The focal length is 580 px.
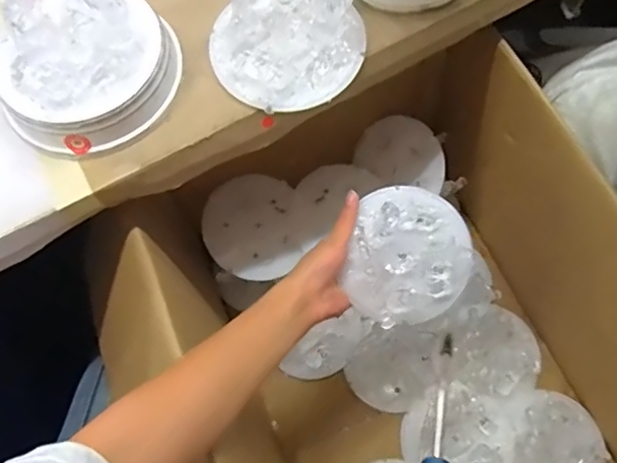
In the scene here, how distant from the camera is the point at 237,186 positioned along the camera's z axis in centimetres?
68.4

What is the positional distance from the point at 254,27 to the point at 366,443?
1.645 feet

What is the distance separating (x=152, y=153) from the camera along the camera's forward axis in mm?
471

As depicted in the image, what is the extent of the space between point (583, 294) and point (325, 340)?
0.31 meters

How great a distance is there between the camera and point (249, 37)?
0.49m

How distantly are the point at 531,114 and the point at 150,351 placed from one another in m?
0.43

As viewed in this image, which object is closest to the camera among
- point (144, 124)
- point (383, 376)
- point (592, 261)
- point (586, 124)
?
point (144, 124)

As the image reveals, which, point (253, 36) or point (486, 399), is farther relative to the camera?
point (486, 399)

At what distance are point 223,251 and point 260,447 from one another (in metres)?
0.25

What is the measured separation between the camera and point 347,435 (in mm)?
722

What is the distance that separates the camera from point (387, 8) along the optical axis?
1.626ft

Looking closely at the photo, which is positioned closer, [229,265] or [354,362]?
[229,265]

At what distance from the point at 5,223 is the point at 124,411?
0.609 ft

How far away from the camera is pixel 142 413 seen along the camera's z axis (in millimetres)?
375

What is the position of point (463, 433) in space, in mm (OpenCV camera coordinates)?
(187, 243, 700)

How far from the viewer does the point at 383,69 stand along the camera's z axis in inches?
20.00

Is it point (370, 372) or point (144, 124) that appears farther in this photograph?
point (370, 372)

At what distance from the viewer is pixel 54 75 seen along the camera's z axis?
17.73 inches

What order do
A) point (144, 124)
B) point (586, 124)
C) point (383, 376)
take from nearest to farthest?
point (144, 124), point (586, 124), point (383, 376)

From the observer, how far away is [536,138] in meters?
0.59

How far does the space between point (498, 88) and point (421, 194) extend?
143 mm

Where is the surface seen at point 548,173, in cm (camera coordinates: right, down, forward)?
(24.5, -6.0, 59.2)

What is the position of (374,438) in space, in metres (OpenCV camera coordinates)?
(0.082, 0.255, 0.715)
